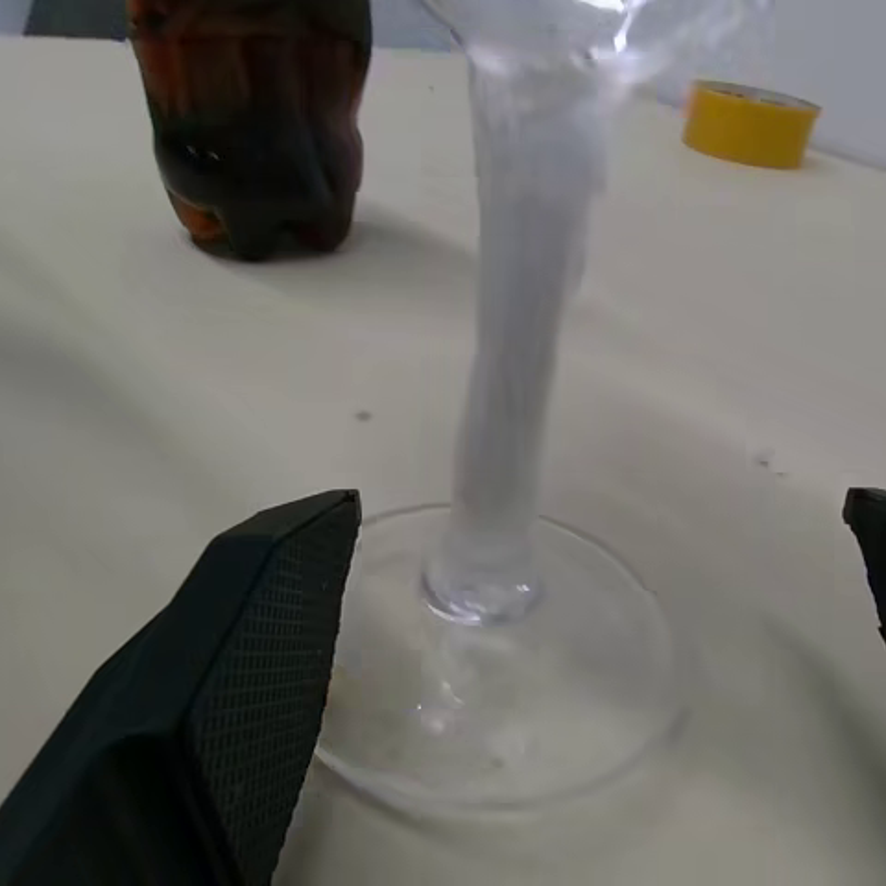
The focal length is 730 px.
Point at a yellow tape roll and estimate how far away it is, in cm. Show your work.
Location: (750, 122)
Edges: (685, 113), (809, 138)
Size in the image = sqrt((809 - 685)**2 + (138 - 113)**2) = 126 px
True size ~ 8.5 cm
Depth = focal length * true size / size in the image = 730 * 8.5 / 126 = 49.2 cm
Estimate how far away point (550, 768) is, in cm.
11.2
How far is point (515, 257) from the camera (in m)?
0.077
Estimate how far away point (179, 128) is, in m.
0.215
